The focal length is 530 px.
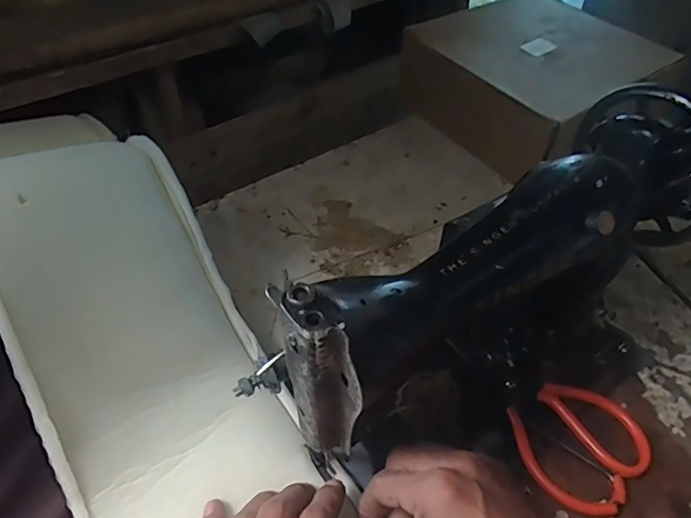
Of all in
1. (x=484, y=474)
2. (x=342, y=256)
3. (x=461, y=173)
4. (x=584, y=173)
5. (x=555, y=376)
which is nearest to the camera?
(x=484, y=474)

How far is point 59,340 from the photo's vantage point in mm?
378

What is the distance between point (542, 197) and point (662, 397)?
0.24 metres

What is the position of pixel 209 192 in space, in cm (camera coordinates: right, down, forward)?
(-18.0, -8.9, 74.2)

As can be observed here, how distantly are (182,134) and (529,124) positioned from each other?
410 millimetres

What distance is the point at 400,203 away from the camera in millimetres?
608

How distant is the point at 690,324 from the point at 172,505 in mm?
474

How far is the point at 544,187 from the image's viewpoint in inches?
13.55

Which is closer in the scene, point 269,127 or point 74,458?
point 74,458

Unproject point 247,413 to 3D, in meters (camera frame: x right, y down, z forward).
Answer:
(-0.074, 0.119, 0.411)

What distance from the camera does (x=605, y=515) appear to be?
14.17 inches

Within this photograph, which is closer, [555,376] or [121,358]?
[121,358]

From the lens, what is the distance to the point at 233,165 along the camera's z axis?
29.41 inches

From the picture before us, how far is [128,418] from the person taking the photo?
0.39 meters

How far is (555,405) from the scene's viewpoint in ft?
1.39

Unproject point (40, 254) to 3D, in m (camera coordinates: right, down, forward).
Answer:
(-0.206, -0.002, 0.383)

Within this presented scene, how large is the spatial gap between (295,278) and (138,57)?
0.899 ft

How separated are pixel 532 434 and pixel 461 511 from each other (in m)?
0.15

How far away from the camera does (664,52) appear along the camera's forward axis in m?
0.66

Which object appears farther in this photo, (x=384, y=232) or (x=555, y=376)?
(x=384, y=232)

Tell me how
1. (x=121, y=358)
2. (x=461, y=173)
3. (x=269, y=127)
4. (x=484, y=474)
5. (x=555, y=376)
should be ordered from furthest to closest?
1. (x=269, y=127)
2. (x=461, y=173)
3. (x=555, y=376)
4. (x=121, y=358)
5. (x=484, y=474)

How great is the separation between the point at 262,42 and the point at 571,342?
0.47 meters

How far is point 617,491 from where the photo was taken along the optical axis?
1.224 feet
